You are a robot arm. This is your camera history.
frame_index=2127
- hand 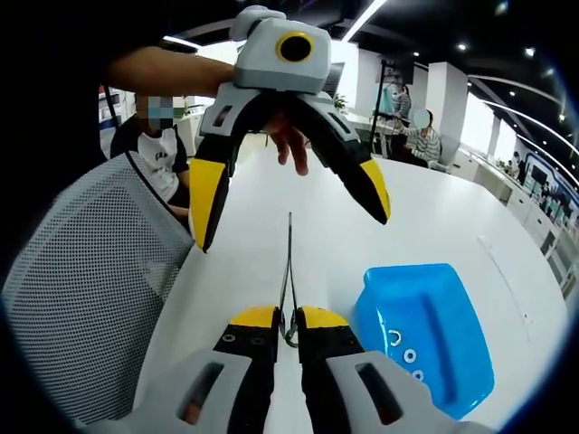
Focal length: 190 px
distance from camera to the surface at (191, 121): 257.0 centimetres
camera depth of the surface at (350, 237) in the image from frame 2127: 27.8 centimetres
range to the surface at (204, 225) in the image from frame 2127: 9.8 centimetres
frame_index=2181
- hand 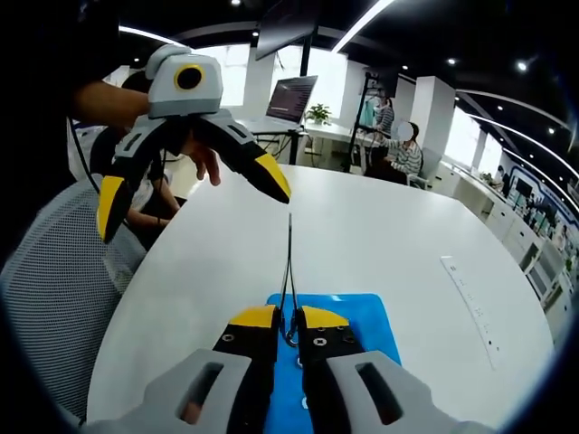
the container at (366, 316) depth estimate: 18.7 centimetres
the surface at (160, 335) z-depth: 15.1 centimetres
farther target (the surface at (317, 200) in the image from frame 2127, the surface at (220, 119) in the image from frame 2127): the surface at (317, 200) in the image from frame 2127
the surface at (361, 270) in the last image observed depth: 28.7 centimetres
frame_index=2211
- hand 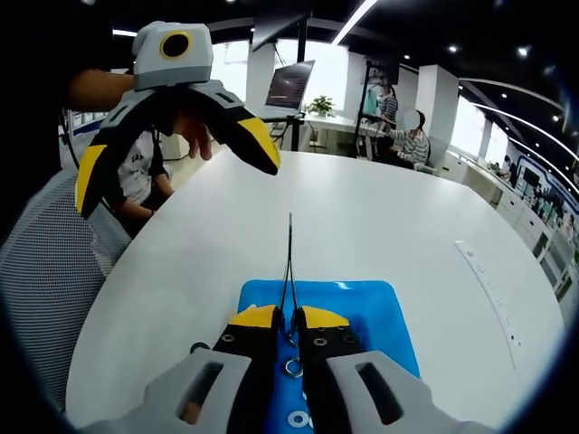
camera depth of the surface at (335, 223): 30.0 centimetres
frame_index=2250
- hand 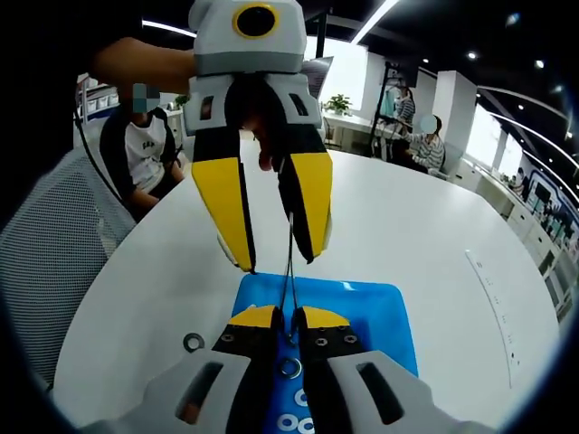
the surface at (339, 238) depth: 25.4 centimetres
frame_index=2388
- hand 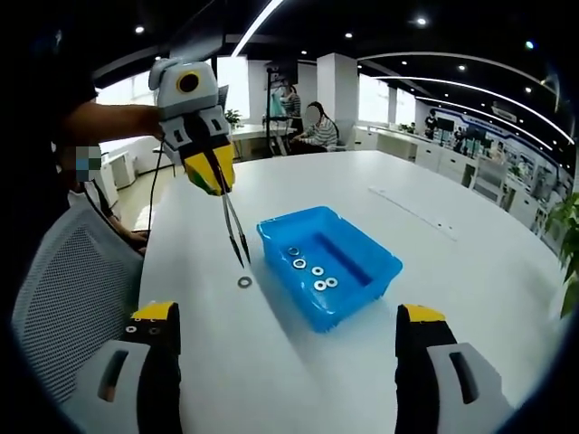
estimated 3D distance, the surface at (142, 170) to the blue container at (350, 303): 483.0 centimetres
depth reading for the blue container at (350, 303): 15.8 centimetres
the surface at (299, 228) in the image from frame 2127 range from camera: 29.0 centimetres
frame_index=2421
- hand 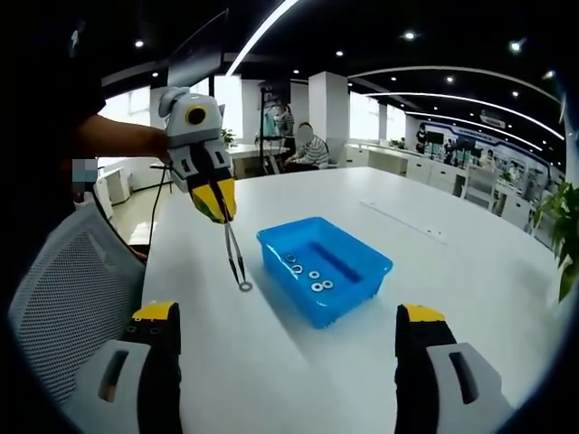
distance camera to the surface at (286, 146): 244.8 centimetres
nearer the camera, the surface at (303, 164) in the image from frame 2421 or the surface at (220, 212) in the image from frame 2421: the surface at (220, 212) in the image from frame 2421
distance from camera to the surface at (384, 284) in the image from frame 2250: 13.3 centimetres
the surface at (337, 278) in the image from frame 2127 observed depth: 21.7 centimetres
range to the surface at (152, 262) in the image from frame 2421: 28.5 centimetres
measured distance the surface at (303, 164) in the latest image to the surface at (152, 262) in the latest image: 223.6 centimetres
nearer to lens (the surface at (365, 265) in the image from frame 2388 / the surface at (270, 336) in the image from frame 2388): the surface at (270, 336) in the image from frame 2388
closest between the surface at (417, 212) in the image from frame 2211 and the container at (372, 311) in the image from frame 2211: the container at (372, 311) in the image from frame 2211
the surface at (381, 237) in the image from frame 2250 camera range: 26.5 centimetres
